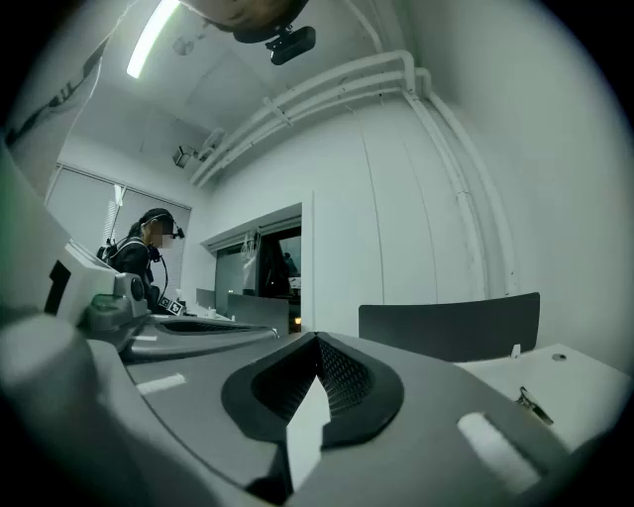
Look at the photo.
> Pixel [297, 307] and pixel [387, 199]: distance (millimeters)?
Just about 1083 mm.
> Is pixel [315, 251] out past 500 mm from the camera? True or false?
true
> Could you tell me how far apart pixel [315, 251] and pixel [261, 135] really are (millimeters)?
That's roughly 1458 mm.
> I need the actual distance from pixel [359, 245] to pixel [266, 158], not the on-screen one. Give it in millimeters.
I get 1480 mm.
